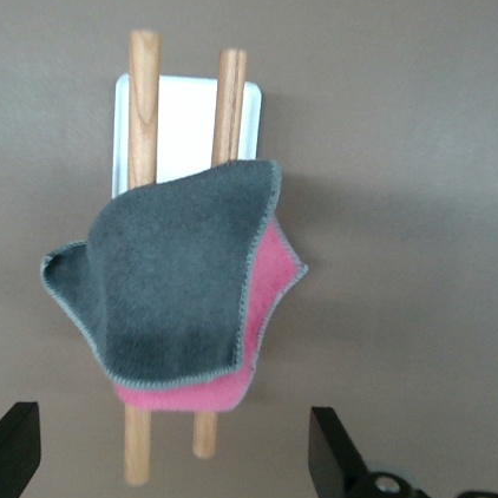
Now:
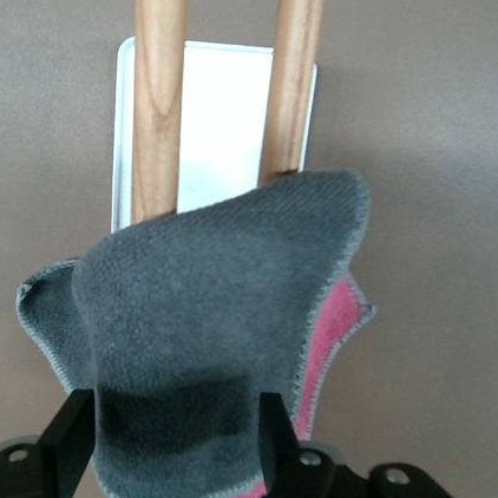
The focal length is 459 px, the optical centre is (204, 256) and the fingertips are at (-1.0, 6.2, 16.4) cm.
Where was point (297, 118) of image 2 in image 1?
[234, 126]
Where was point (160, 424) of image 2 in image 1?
[146, 321]
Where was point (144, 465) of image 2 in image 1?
[136, 349]
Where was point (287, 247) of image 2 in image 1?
[226, 206]
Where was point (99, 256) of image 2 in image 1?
[107, 212]
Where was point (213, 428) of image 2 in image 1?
[182, 329]
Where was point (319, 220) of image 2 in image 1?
[246, 188]
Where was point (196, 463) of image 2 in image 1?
[171, 351]
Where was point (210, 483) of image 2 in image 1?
[182, 368]
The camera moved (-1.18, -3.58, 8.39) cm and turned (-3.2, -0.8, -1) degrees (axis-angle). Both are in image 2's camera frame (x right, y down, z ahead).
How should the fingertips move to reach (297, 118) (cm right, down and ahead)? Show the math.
In image 1: (234, 126)
Lens distortion: small
Without the rotation = (234, 126) rotated by (3.2, 0.8, 1) degrees = (244, 98)
Parallax in x = 244 - 297 = -53 px
Pixels from centre = 244 - 204 = 40 px
Depth = (focal length * move right - pixels from centre * move ahead) / parallax = (459 * (-1.18) - 40 * 8.39) / (-53) = (-541.62 - 335.6) / (-53) = -877.22 / (-53) = 16.6 cm
Right of the camera = (x - centre x) * depth / focal length = (297 - 204) * 16.6 / 459 = 3.4 cm
Down from the camera = (y - centre y) * depth / focal length = (118 - 256) * 16.6 / 459 = -5.0 cm
From the fingertips = (right, down, depth) - fingertips = (3.4, -5.0, 16.6) - (-1.0, 6.2, 16.4) = (4.4, -11.2, 0.2) cm
Between the fingers? no
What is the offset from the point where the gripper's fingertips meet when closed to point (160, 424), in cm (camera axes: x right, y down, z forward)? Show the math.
In image 1: (146, 321)
Lens distortion: small
Without the rotation = (146, 321) rotated by (3.2, 0.8, 1) degrees = (152, 294)
Parallax in y = 294 - 424 = -130 px
Pixels from centre = 294 - 256 = 38 px
Depth = (focal length * move down - pixels from centre * move ahead) / parallax = (459 * (-3.58) - 38 * 8.39) / (-130) = (-1643.22 - 318.82) / (-130) = -1962.04 / (-130) = 15.1 cm
Right of the camera = (x - centre x) * depth / focal length = (160 - 204) * 15.1 / 459 = -1.4 cm
Down from the camera = (y - centre y) * depth / focal length = (424 - 256) * 15.1 / 459 = 5.5 cm
From the fingertips = (right, down, depth) - fingertips = (-1.4, 5.5, 15.1) - (-1.0, 6.2, 16.4) = (-0.4, -0.7, -1.3) cm
Between the fingers? yes
